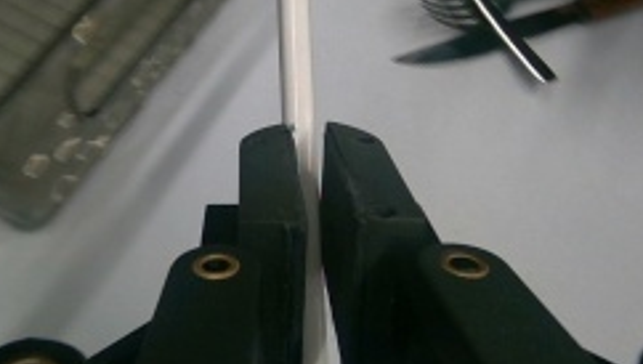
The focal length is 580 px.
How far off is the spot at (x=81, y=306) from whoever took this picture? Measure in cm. Close to 19.3 cm.
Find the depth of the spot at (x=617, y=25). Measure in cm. Maybe 30.7 cm.
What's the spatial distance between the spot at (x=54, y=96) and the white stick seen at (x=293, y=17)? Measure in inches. Just about 3.4 in.
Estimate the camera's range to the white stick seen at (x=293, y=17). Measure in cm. The camera is 11.0 cm from the white stick seen at (x=293, y=17).
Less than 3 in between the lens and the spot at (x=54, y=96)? No
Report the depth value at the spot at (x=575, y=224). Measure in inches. It's roughly 9.8 in from the lens.
